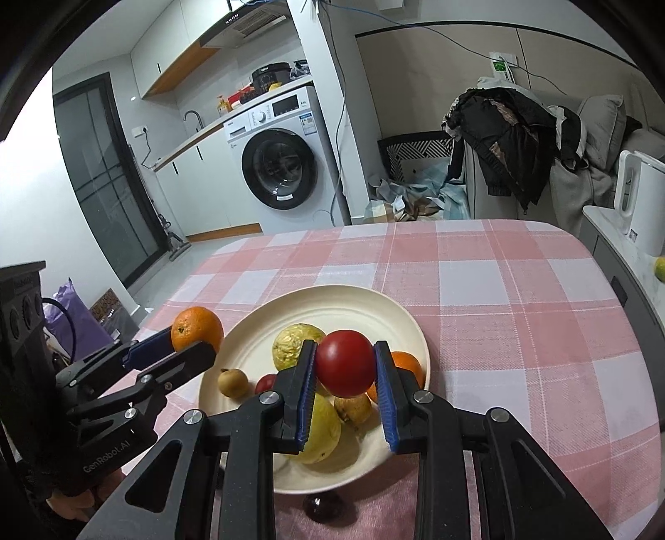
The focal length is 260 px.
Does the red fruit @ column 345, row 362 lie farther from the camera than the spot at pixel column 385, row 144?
No

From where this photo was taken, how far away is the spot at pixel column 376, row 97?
Roughly 136.3 cm

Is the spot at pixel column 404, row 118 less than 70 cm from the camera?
No

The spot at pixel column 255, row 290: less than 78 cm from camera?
Yes

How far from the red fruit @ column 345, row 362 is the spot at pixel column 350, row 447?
Roughly 8.9 cm

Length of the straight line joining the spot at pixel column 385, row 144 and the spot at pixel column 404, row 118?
Roughly 24.2 cm

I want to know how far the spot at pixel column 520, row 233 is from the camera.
Roughly 28.5 cm

